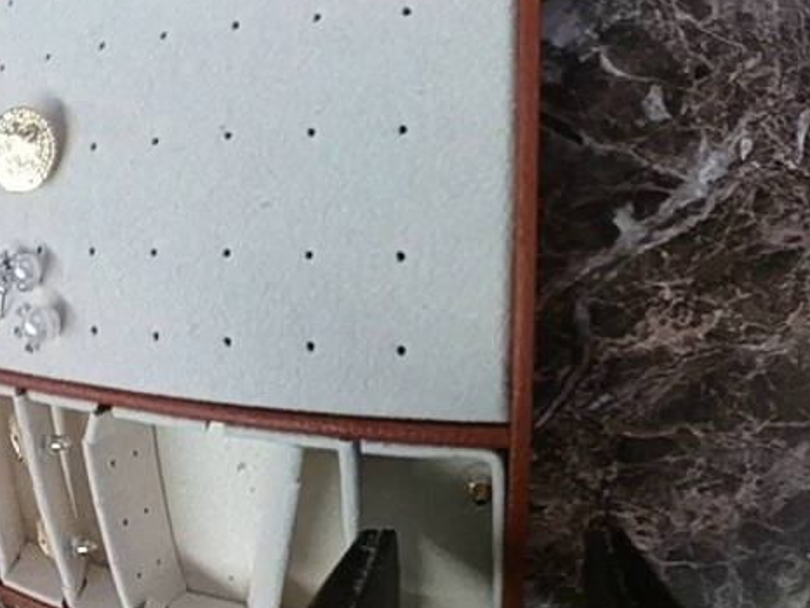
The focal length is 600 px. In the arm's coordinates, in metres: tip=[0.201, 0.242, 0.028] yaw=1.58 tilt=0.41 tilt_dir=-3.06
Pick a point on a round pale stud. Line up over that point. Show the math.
Round pale stud: at (21, 145)
Where the gripper would land: (491, 557)
Offset right in the image ~ -0.084 m
Offset up in the image ~ 0.073 m
Image right, in the arm's axes = (cos(yaw), sin(yaw)) = (cos(1.58), sin(1.58)) = (-0.009, 1.000)
Image up, in the arm's axes = (-sin(yaw), cos(yaw)) = (-1.000, -0.009)
Move = offset right * image right + offset up * image up = -0.084 * (-0.009, 1.000) + 0.073 * (-1.000, -0.009) = (-0.072, -0.085) m
Target = tip + move = (0.201, 0.242) + (-0.072, -0.085) = (0.129, 0.157) m
Distance to move = sqrt((-0.072)**2 + (-0.085)**2) = 0.111 m
Already lined up (within 0.02 m)? 0.111 >= 0.02, so no
